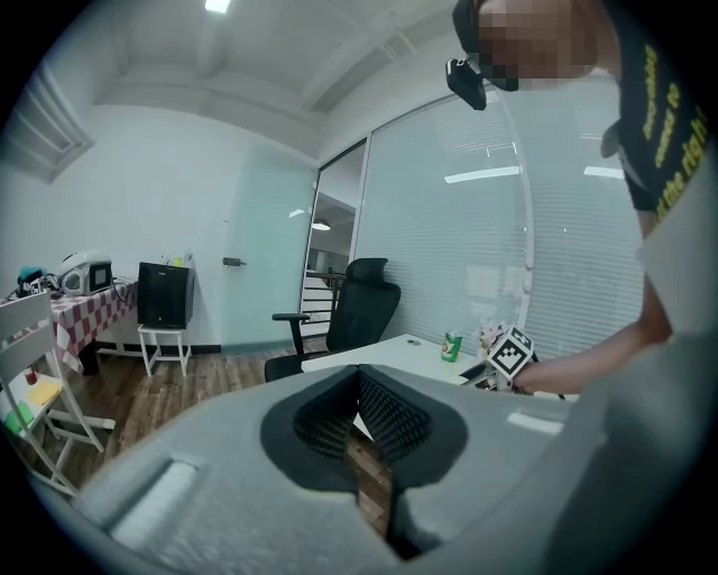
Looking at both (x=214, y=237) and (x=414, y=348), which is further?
(x=214, y=237)

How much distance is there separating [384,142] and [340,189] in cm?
73.8

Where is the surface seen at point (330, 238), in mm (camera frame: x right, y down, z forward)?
(-324, -537, 1951)

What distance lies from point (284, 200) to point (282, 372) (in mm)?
1777

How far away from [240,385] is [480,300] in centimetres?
180.7

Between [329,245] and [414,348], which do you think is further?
[329,245]

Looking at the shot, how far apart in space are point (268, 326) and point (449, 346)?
1.894 m

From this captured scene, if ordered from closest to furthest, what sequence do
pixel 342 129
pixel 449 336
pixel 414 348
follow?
pixel 449 336 → pixel 414 348 → pixel 342 129

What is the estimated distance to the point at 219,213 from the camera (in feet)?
4.391

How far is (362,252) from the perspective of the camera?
4.153 feet

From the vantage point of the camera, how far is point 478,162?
67.2 centimetres

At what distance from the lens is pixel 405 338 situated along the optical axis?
0.812 meters

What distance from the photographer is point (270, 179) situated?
63.50 inches

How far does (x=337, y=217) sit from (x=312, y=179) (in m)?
0.687

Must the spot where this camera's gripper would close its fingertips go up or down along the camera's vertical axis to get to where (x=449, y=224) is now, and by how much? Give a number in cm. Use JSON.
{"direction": "up", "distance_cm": 37.1}

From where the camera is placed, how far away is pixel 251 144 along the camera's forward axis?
1.380m

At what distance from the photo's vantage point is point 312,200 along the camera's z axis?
6.555ft

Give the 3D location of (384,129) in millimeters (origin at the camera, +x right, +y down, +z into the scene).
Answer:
(230, -1343, 1163)

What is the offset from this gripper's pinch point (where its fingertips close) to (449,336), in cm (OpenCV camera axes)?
(33.6, 14.4, 46.8)

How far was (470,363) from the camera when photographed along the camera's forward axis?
0.566 meters

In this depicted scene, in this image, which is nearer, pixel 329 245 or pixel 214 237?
pixel 214 237

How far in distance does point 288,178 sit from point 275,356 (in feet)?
6.947

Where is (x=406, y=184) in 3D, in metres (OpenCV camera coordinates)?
(0.324, -0.657, 1.005)

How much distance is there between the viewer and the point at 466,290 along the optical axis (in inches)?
29.13

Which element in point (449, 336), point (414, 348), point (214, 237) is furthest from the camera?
point (214, 237)

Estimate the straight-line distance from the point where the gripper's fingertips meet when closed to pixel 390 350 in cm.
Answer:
59.8

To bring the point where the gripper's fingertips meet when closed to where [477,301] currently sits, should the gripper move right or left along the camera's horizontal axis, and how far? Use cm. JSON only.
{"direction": "right", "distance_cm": 55.2}
